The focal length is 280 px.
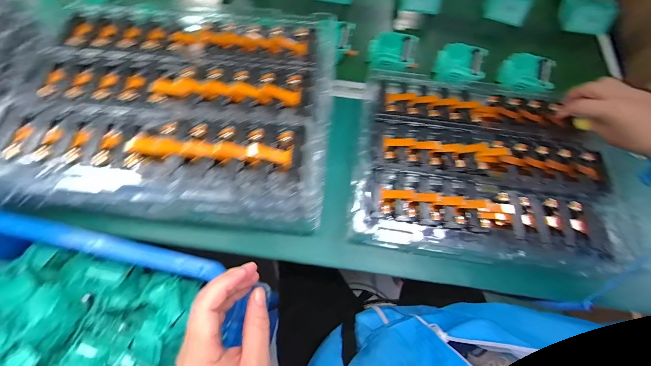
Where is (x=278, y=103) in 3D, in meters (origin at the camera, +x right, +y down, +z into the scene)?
(-0.056, -0.096, 0.333)

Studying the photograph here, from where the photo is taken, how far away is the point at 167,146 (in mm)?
300

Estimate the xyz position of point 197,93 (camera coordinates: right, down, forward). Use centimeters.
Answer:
(-15.4, -10.7, 33.3)

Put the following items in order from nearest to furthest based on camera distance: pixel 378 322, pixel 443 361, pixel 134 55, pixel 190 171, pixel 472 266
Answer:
pixel 443 361, pixel 190 171, pixel 134 55, pixel 472 266, pixel 378 322

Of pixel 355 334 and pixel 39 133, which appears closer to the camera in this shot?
pixel 39 133

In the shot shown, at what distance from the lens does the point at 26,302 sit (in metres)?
0.466

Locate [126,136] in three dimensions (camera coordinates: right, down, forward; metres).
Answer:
(-0.222, -0.052, 0.310)

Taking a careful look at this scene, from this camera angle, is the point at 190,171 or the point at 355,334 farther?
the point at 355,334

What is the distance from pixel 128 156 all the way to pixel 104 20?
0.231 meters

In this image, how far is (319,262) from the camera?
42.0 centimetres

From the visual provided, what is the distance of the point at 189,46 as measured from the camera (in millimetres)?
366

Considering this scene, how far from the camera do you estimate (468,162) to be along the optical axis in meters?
0.404

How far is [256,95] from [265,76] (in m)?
0.033

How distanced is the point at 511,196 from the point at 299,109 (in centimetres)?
31.7

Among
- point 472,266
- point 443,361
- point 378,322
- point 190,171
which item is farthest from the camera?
point 378,322

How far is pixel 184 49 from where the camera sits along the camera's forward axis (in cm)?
36.5

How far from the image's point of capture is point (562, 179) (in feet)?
1.316

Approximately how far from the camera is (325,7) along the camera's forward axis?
2.196ft

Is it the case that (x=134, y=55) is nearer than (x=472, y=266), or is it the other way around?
(x=134, y=55)

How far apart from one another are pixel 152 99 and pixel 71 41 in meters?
0.162

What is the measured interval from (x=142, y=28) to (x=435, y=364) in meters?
0.530

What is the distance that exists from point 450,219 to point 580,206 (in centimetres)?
18.4

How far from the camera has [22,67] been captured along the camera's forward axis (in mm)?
358
